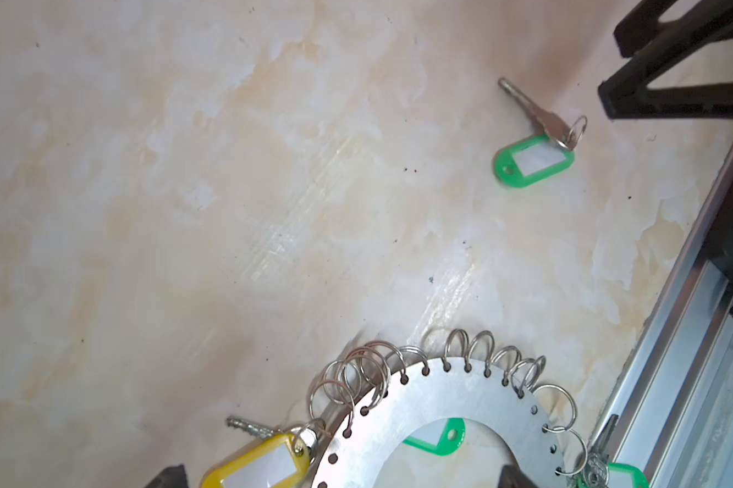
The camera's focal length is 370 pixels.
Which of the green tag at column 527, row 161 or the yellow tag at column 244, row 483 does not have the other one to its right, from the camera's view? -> the green tag
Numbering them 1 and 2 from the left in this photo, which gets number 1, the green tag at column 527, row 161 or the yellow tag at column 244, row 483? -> the yellow tag
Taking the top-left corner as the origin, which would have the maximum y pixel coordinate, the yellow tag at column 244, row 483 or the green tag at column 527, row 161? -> the yellow tag
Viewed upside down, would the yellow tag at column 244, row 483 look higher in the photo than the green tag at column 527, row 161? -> yes
